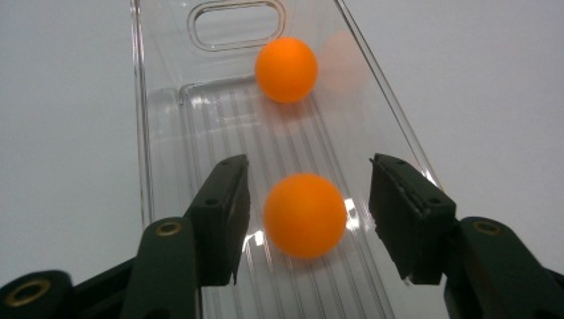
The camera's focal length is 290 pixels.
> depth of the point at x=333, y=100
0.208 m.
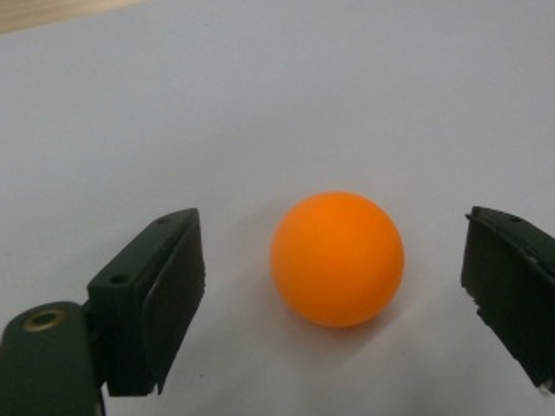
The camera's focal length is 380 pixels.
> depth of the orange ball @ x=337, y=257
0.099 m.
